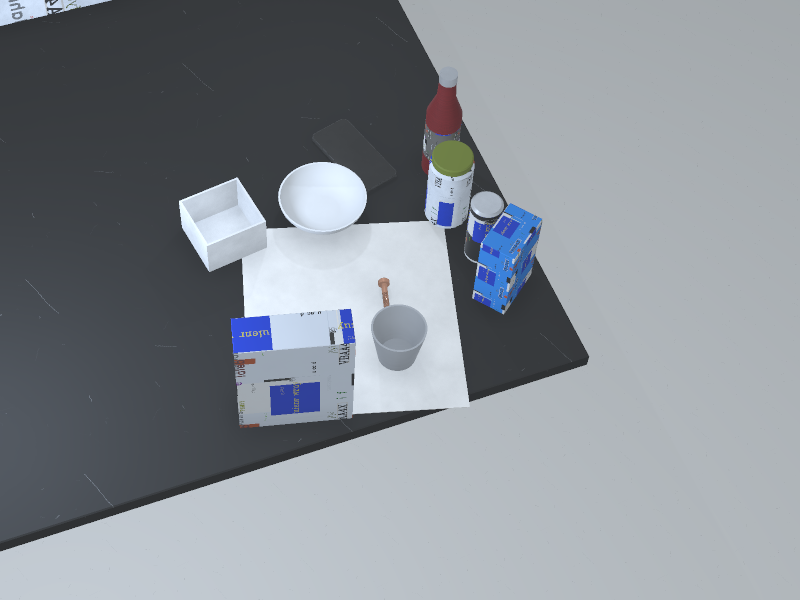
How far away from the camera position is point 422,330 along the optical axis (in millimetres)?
2262

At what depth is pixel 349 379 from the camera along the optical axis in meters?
2.141

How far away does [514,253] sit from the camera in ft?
7.354

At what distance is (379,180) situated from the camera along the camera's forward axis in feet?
8.181

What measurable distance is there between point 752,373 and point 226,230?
1345mm

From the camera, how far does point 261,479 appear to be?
299.6 centimetres

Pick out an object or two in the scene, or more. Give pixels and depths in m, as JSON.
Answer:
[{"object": "bowl", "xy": [322, 198], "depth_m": 2.470}, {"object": "cup", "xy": [398, 335], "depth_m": 2.314}]

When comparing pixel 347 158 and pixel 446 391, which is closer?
pixel 446 391

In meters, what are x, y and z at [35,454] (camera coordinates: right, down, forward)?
(-0.545, 0.231, 2.179)

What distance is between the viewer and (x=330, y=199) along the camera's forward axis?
8.101 ft

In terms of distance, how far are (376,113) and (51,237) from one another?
60.9cm

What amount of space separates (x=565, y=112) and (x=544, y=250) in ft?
1.414

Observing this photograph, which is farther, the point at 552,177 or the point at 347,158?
the point at 552,177

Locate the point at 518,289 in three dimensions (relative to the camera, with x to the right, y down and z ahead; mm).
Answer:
(193, -17, 2372)

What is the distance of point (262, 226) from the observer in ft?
7.737

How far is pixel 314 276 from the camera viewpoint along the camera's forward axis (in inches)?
93.84

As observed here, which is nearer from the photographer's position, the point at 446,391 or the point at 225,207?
the point at 446,391

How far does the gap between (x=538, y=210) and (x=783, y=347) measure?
642 mm
